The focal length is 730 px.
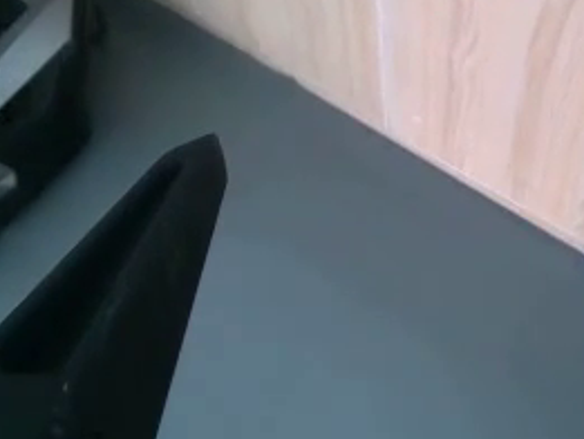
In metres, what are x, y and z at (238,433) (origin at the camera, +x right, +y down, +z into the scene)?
(-0.064, 0.275, 1.000)

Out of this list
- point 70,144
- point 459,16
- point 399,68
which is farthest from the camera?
point 70,144

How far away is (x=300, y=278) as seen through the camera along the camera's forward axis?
1.102m

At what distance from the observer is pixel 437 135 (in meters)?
1.039

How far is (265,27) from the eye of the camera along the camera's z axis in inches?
45.55

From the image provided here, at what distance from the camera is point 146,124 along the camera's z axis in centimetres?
127.7

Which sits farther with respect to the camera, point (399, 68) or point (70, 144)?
point (70, 144)

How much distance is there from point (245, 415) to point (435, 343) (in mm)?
269

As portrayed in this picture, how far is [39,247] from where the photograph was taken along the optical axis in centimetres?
118.0

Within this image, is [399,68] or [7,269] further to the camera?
[7,269]

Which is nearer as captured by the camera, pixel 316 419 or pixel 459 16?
pixel 459 16

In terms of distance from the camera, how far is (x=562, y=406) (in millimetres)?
961

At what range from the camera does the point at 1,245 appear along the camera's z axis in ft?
3.907

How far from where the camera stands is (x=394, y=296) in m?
1.071

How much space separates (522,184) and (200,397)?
515mm

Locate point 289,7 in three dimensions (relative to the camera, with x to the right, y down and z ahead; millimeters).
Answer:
(-1, -302, 1069)

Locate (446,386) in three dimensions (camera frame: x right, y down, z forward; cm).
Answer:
(20.9, 22.6, 99.4)

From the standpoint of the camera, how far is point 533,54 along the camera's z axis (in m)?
0.801

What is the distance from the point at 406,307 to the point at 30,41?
25.64 inches

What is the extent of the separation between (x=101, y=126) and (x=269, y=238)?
0.355m

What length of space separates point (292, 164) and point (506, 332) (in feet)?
1.415

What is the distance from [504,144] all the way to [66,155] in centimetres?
67.7

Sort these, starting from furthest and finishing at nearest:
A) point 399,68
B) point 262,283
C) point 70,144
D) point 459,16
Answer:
1. point 70,144
2. point 262,283
3. point 399,68
4. point 459,16
